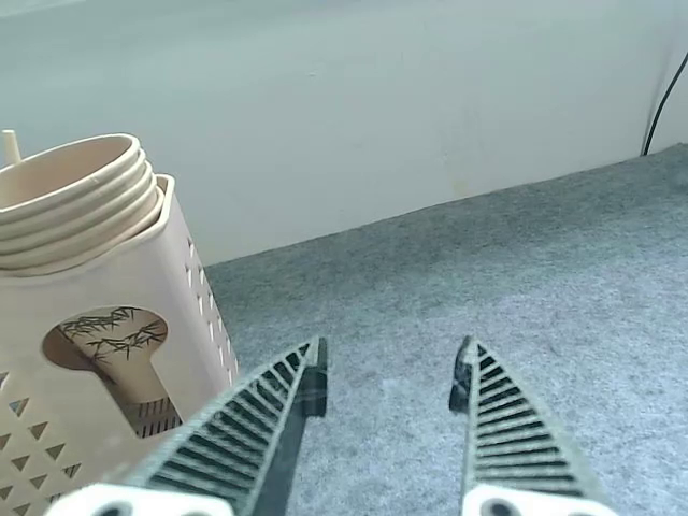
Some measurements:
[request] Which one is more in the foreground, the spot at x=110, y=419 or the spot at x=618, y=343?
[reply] The spot at x=110, y=419
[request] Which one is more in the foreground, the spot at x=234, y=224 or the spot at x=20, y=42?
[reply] The spot at x=20, y=42
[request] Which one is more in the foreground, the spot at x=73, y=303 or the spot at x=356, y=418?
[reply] The spot at x=73, y=303
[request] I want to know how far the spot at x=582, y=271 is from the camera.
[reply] 38.3 centimetres
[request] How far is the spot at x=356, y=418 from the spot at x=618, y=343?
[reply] 17.5 centimetres
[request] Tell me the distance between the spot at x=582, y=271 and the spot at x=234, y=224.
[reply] 31.3 centimetres
